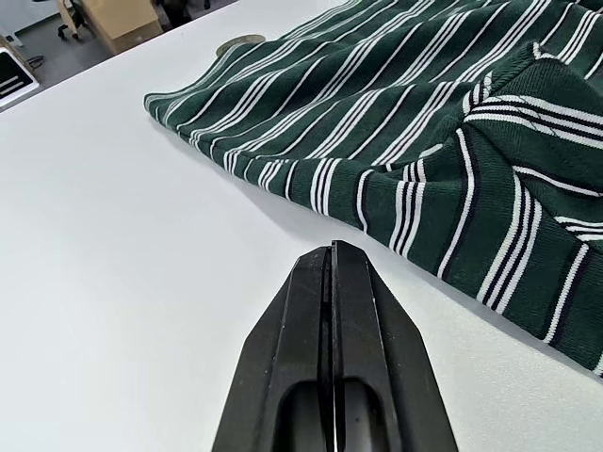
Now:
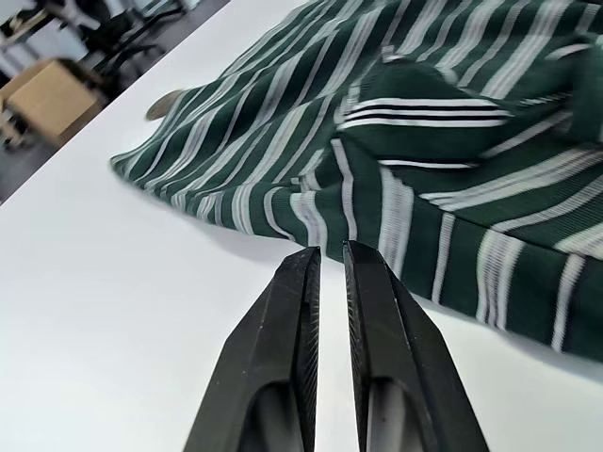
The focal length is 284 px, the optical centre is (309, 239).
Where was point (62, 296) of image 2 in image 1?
[78, 216]
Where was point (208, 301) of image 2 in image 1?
[232, 273]
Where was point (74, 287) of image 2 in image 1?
[93, 211]
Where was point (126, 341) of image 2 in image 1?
[134, 286]
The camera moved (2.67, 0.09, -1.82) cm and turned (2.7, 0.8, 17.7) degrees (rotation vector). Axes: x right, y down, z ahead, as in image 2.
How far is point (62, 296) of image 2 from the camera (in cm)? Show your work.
Same point in image 1: (78, 216)
Lens distortion: small
Without the rotation = (78, 216) rotated by (-2.7, -0.8, -17.7) degrees = (77, 302)
Shift in x = 77 - 62 = 15 px
Pixels from centre = 77 - 309 = -232 px
Depth = (focal length × move right - pixels from centre × move ahead) / shift = (284 × 2.67 - (-232) × (-1.82)) / 15 = (758.28 - 422.24) / 15 = 336.04 / 15 = 22.4 cm
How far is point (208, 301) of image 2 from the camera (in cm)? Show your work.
Same point in image 1: (232, 273)
Lens distortion: small
Without the rotation = (232, 273) rotated by (-2.7, -0.8, -17.7) degrees = (243, 309)
Shift in x = 243 - 208 = 35 px
Pixels from centre = 243 - 309 = -66 px
Depth = (focal length × move right - pixels from centre × move ahead) / shift = (284 × 2.67 - (-66) × (-1.82)) / 35 = (758.28 - 120.12) / 35 = 638.16 / 35 = 18.2 cm
